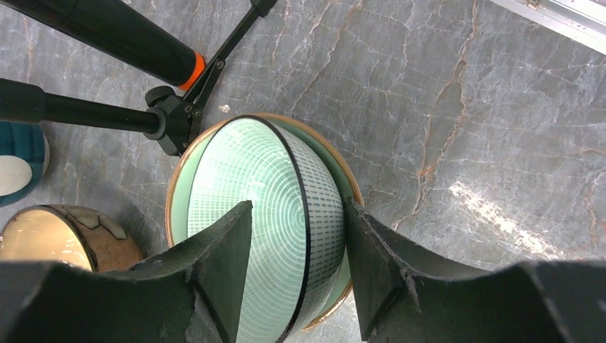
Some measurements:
| the blue-patterned bowl near (23, 144) lateral position vs fingertips | 25.7 centimetres to the left |
| forward gripper travel left to the blue-patterned bowl near (23, 144) | 11.8 centimetres |
